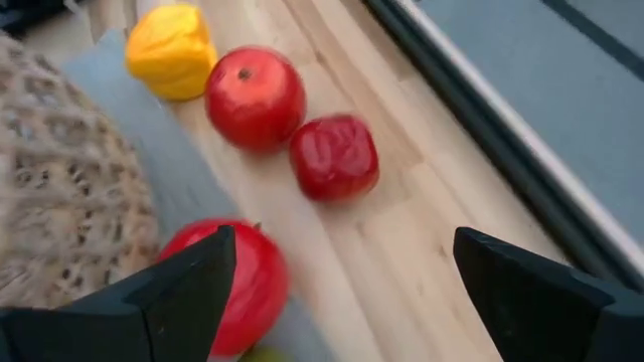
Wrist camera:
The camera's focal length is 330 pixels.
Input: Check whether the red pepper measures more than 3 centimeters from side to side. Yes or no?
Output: Yes
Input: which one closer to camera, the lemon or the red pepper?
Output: red pepper
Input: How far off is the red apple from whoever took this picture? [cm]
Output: 22.6
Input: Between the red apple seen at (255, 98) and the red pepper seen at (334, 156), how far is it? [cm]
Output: 7.0
